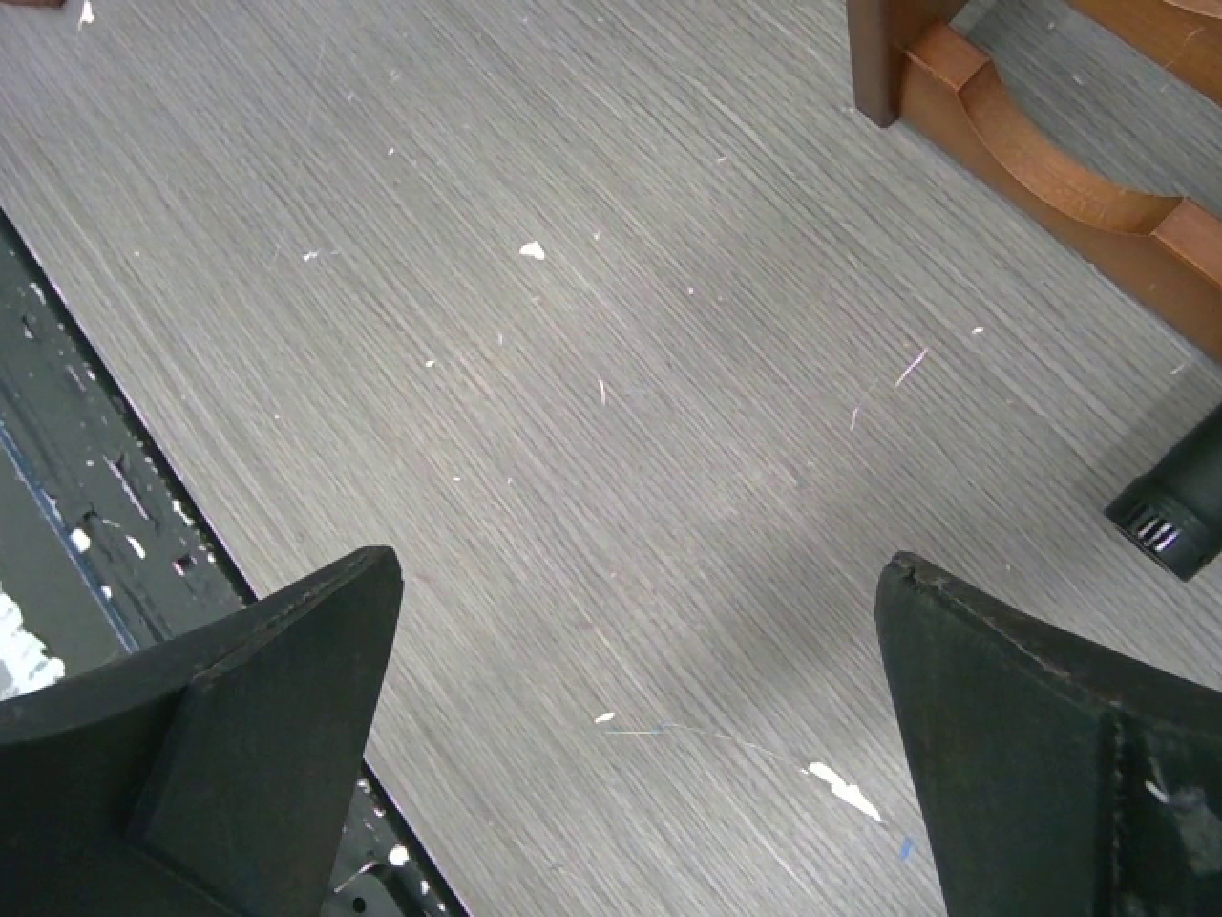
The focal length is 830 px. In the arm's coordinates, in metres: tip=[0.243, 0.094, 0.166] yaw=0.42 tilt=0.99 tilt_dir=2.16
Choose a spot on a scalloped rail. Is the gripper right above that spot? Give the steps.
Scalloped rail: pixel (1182, 262)
Going straight down, the gripper lands at: (742, 557)
Offset right in the image ~ 0.132 m
Offset up in the image ~ 0.084 m
Image right, in the arm's axes = (cos(yaw), sin(yaw)) = (cos(0.42), sin(0.42)) = (0.913, 0.408)
Image up, in the arm's axes = (-sin(yaw), cos(yaw)) = (-0.408, 0.913)
Move = offset right * image right + offset up * image up = 0.132 * (0.913, 0.408) + 0.084 * (-0.408, 0.913) = (0.086, 0.131) m
Goal = tip + move = (0.243, 0.094) + (0.086, 0.131) = (0.329, 0.225) m
Length of the move = sqrt(0.086**2 + 0.131**2) = 0.157 m
Lined up (within 0.02 m)? 0.157 >= 0.02, so no
